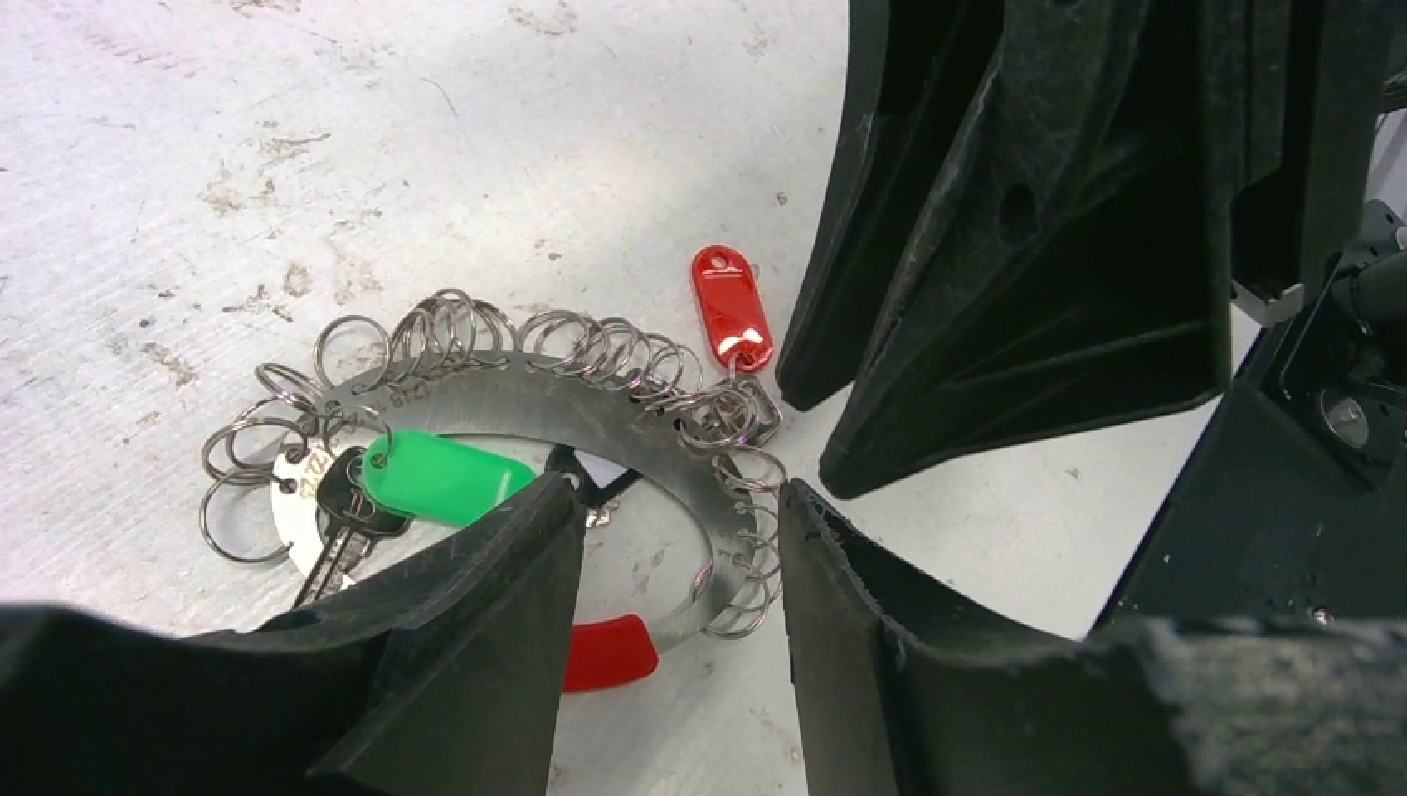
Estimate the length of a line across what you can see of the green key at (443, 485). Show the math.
True size ≈ 2.1 cm
Edges: (434, 517), (456, 443)
Size in pixels = √((456 − 434)² + (517 − 443)²) = 77 px
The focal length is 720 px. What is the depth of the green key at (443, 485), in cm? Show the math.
Depth = focal length × true size / size in pixels = 720 × 2.1 / 77 = 19.6 cm
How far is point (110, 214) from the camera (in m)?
0.196
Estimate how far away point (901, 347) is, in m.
0.136
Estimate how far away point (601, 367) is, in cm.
22.0
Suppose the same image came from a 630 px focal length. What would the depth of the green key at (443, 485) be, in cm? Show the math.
Depth = focal length × true size / size in pixels = 630 × 2.1 / 77 = 17.2 cm
